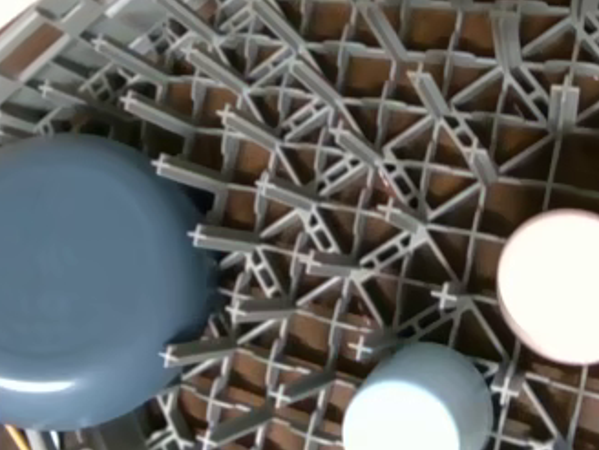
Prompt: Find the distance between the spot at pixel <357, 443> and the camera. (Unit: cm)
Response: Around 29.1 cm

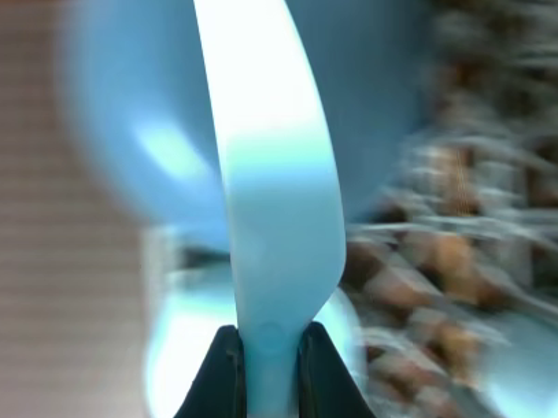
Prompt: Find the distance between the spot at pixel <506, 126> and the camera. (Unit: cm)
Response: Around 30.2 cm

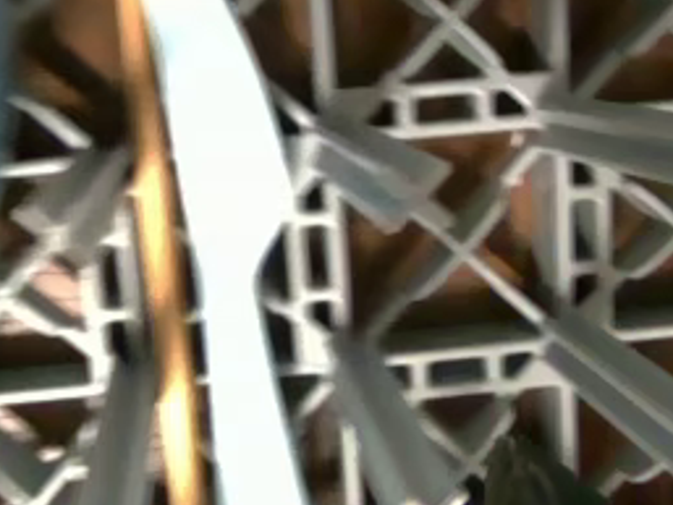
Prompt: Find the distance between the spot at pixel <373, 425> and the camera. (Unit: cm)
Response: Around 16.9 cm

